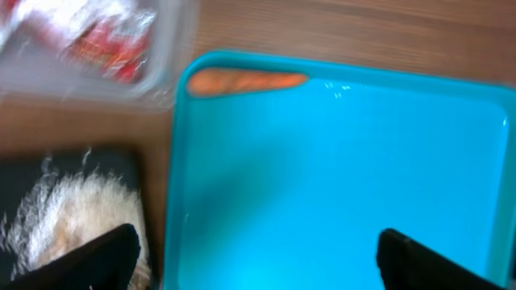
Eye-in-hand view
Tell me the end-effector-frame translation to the carrot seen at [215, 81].
1) 42 mm to the right, 16 mm up and 186 mm forward
2) 42 mm to the left, 16 mm up and 186 mm forward
2
Please estimate the fingertips' distance from the glossy teal tray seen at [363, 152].
1) 1572 mm
2) 455 mm
3) 846 mm
4) 245 mm
4
